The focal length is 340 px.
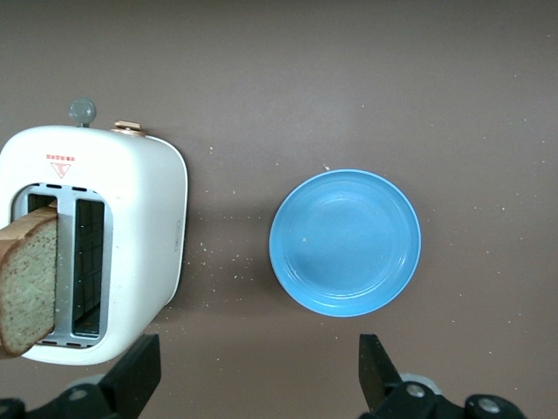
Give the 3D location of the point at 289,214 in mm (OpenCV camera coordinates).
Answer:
(10, 1, 445)

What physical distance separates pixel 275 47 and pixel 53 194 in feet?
0.996

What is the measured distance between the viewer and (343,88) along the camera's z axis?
437 mm

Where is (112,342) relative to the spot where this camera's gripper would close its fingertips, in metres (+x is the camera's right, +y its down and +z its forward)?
(-0.146, 0.057, 0.146)

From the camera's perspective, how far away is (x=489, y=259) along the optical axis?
47.5 centimetres

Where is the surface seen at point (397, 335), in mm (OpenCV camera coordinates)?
(168, 178, 490)

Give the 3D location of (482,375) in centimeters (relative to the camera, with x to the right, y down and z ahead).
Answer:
(30.1, 24.3, 50.2)

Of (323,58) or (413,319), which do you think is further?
(413,319)

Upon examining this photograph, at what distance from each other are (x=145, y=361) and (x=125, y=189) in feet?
0.633

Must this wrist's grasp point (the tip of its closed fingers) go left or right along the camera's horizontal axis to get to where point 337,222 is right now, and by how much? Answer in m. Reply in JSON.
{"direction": "right", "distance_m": 0.086}

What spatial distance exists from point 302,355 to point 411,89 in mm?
398

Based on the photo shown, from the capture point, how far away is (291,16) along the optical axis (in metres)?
0.423

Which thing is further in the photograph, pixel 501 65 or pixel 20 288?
pixel 501 65

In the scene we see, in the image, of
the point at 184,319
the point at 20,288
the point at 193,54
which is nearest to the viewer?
the point at 20,288

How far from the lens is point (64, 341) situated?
312 millimetres

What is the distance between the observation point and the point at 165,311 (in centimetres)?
47.7

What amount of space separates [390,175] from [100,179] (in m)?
0.345

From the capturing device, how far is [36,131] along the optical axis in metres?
0.287

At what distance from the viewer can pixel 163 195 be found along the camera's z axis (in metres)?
0.349

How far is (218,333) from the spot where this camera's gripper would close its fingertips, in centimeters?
34.8

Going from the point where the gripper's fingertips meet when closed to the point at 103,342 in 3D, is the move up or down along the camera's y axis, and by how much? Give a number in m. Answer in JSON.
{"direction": "down", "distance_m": 0.057}

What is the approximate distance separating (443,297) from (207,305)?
33.8 cm

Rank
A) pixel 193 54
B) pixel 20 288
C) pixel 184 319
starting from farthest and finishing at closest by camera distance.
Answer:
pixel 184 319 → pixel 193 54 → pixel 20 288

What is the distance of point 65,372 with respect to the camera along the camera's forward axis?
0.488m

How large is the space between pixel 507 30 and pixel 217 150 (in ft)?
1.327

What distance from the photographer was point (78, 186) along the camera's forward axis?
290mm

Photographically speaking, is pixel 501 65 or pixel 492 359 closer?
pixel 501 65
